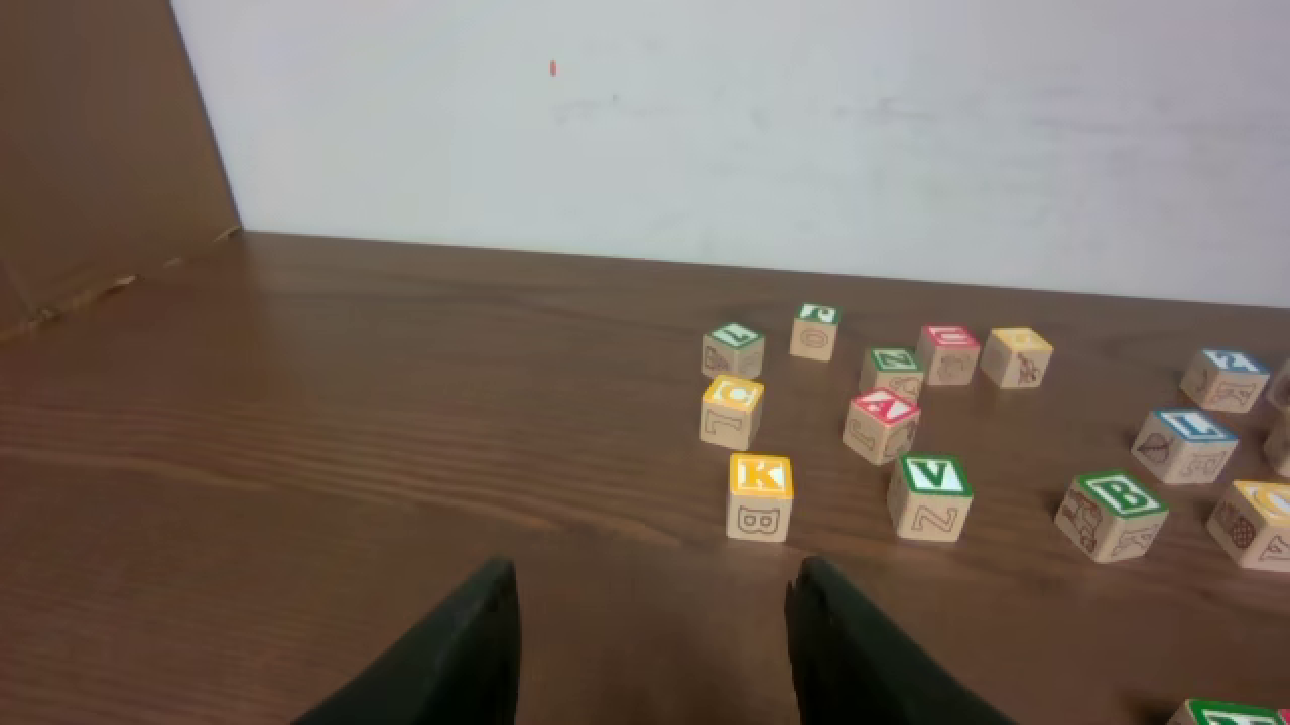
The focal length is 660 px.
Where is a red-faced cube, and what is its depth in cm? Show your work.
Pixel: (879, 429)
Opposite edges: (864, 456), (896, 393)
Size in the image = √((896 − 864)² + (456 − 393)²) = 71 px
Physical size ≈ 4.1 cm
Depth = focal length × physical size ÷ size in the image = 660 × 4.1 ÷ 71 = 38.1 cm
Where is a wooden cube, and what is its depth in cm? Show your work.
Pixel: (1113, 512)
Opposite edges: (1086, 552), (1134, 480)
Size in the image = √((1134 − 1086)² + (552 − 480)²) = 87 px
Physical size ≈ 4.2 cm
Depth = focal length × physical size ÷ size in the image = 660 × 4.2 ÷ 87 = 31.9 cm
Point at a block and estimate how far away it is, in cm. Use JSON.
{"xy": [1184, 446], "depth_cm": 34.7}
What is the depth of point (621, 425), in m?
0.402
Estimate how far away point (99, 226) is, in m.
0.539
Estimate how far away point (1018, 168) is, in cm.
53.4
